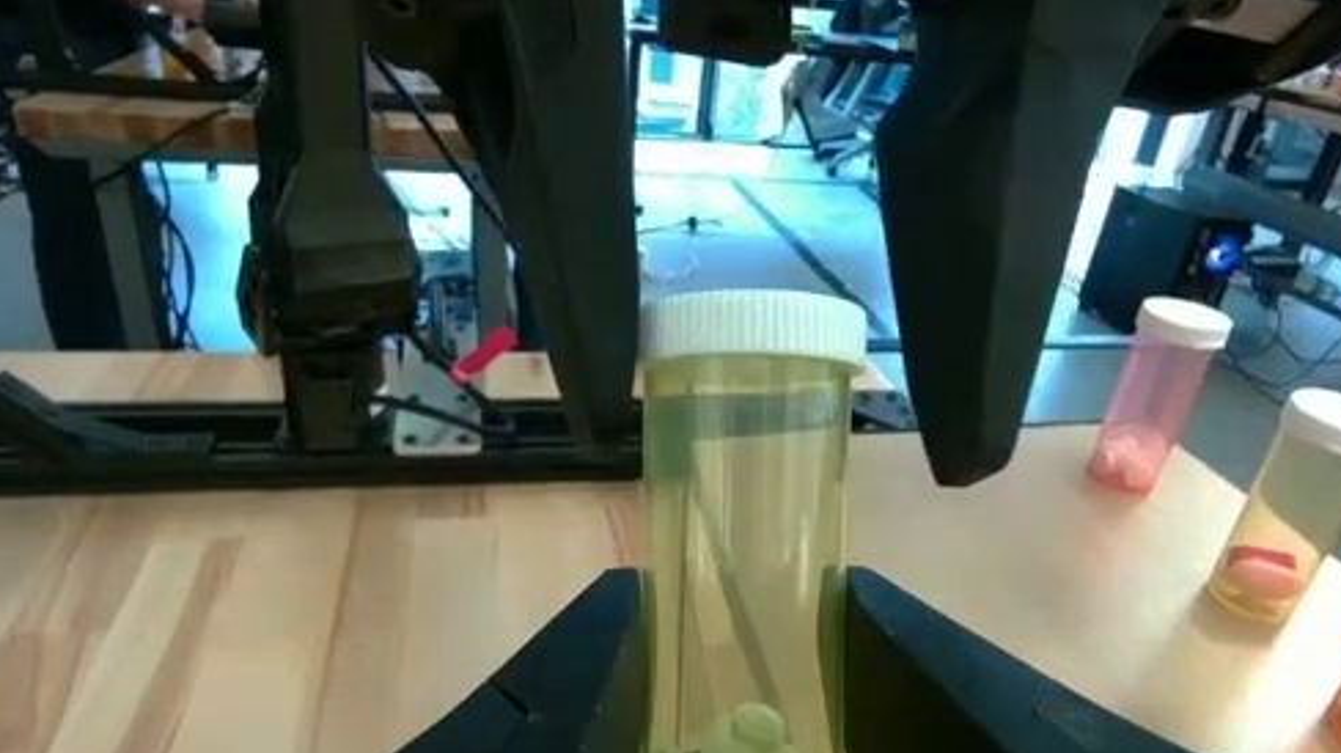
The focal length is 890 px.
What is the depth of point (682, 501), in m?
0.094
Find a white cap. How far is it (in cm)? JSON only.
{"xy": [1334, 419], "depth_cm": 22.1}
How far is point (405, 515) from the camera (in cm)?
49.3
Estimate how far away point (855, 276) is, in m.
3.346
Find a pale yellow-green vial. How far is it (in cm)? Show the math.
Pixel: (748, 350)
Opposite edges: (645, 595), (843, 596)
Apparent size = √((843 - 645)² + (596 - 595)²) = 198 px
True size ≈ 2.2 cm
Depth = focal length × true size / apparent size = 890 × 2.2 / 198 = 9.9 cm
